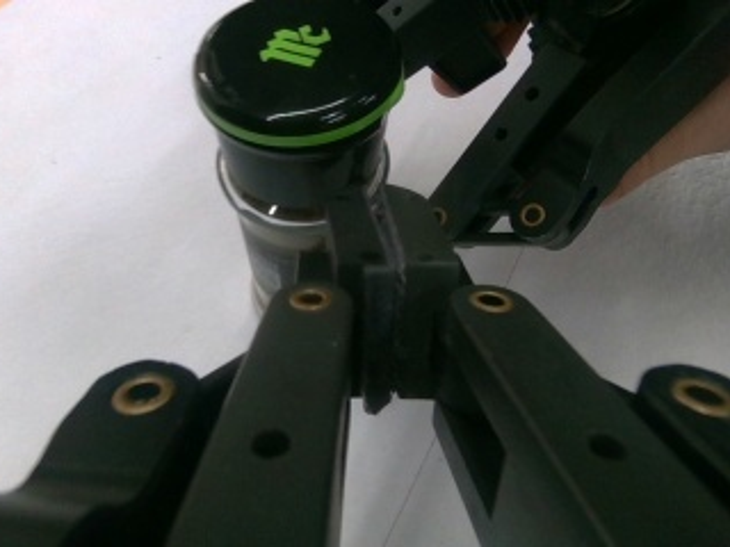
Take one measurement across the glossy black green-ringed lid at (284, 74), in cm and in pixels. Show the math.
Real size ≈ 3.9 cm
Opposite edges: (195, 74), (402, 74)
Size in pixels = 402 − 195 = 207 px
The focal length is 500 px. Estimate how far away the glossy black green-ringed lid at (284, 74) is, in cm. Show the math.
Depth = focal length × real size ÷ size in pixels = 500 × 3.9 ÷ 207 = 9.4 cm
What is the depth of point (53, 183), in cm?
21.1
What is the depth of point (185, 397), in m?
0.063
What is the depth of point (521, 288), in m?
0.193
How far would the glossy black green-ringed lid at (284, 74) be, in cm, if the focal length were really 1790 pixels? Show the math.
Depth = focal length × real size ÷ size in pixels = 1790 × 3.9 ÷ 207 = 33.7 cm
